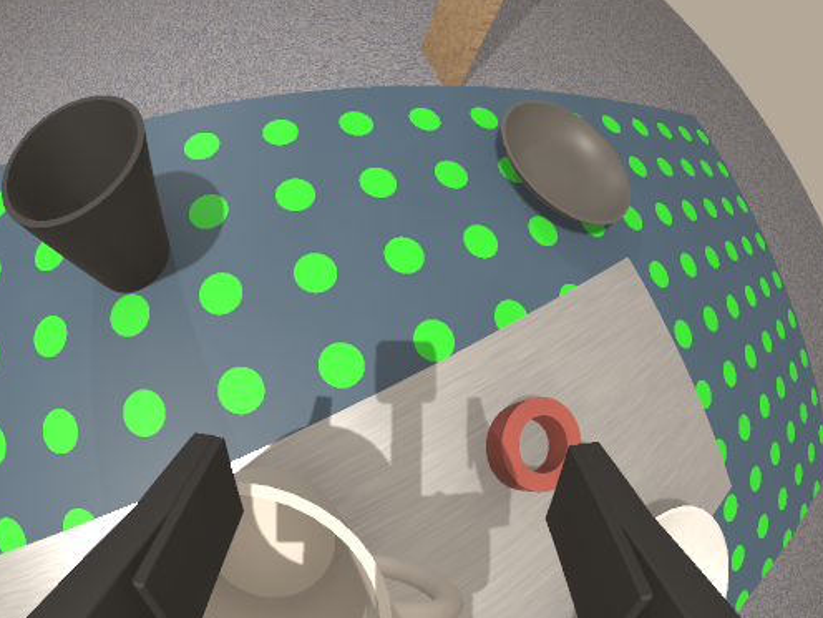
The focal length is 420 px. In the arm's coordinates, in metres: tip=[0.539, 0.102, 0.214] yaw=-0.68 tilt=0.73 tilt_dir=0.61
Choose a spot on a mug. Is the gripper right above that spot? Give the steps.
Mug: pixel (297, 608)
Spot straight below the gripper: (333, 467)
Gap right in the image ~ -0.017 m
Gap up in the image ~ -0.066 m
Image right, in the arm's axes = (cos(yaw), sin(yaw)) = (cos(-0.68), sin(-0.68)) = (0.778, -0.629)
Image up, in the arm's axes = (-sin(yaw), cos(yaw)) = (0.629, 0.778)
Move = gap right * image right + gap up * image up = -0.017 * (0.778, -0.629) + (-0.066) * (0.629, 0.778) = (-0.055, -0.041) m
New position = tip + move = (0.539, 0.102) + (-0.055, -0.041) = (0.484, 0.061) m
Length of the move = sqrt((-0.055)**2 + (-0.041)**2) = 0.069 m
Lined up (within 0.02 m)? 0.069 >= 0.02, so no
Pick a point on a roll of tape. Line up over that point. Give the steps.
Roll of tape: pixel (506, 442)
Spot straight below the gripper: (333, 467)
Gap right in the image ~ 0.087 m
Gap up in the image ~ 0.014 m
Image right, in the arm's axes = (cos(yaw), sin(yaw)) = (cos(-0.68), sin(-0.68)) = (0.778, -0.629)
Image up, in the arm's axes = (-sin(yaw), cos(yaw)) = (0.629, 0.778)
Move = gap right * image right + gap up * image up = 0.087 * (0.778, -0.629) + 0.014 * (0.629, 0.778) = (0.076, -0.044) m
New position = tip + move = (0.539, 0.102) + (0.076, -0.044) = (0.615, 0.058) m
Length of the move = sqrt(0.076**2 + (-0.044)**2) = 0.088 m
Lined up already (within 0.02 m)? 0.088 >= 0.02, so no
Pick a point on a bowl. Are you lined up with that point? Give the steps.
Bowl: pixel (566, 161)
Spot straight below the gripper: (333, 467)
Gap right in the image ~ 0.173 m
Gap up in the image ~ 0.231 m
Image right, in the arm's axes = (cos(yaw), sin(yaw)) = (cos(-0.68), sin(-0.68)) = (0.778, -0.629)
Image up, in the arm's axes = (-sin(yaw), cos(yaw)) = (0.629, 0.778)
Move = gap right * image right + gap up * image up = 0.173 * (0.778, -0.629) + 0.231 * (0.629, 0.778) = (0.280, 0.071) m
New position = tip + move = (0.539, 0.102) + (0.280, 0.071) = (0.819, 0.173) m
Length of the move = sqrt(0.280**2 + 0.071**2) = 0.289 m
Lined up (within 0.02 m)? 0.289 >= 0.02, so no
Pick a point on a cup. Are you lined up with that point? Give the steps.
Cup: pixel (75, 176)
Spot straight below the gripper: (333, 467)
Gap right in the image ~ -0.149 m
Gap up in the image ~ 0.122 m
Image right, in the arm's axes = (cos(yaw), sin(yaw)) = (cos(-0.68), sin(-0.68)) = (0.778, -0.629)
Image up, in the arm's axes = (-sin(yaw), cos(yaw)) = (0.629, 0.778)
Move = gap right * image right + gap up * image up = -0.149 * (0.778, -0.629) + 0.122 * (0.629, 0.778) = (-0.039, 0.189) m
New position = tip + move = (0.539, 0.102) + (-0.039, 0.189) = (0.500, 0.291) m
Length of the move = sqrt((-0.039)**2 + 0.189**2) = 0.193 m
Lined up (within 0.02 m)? 0.193 >= 0.02, so no
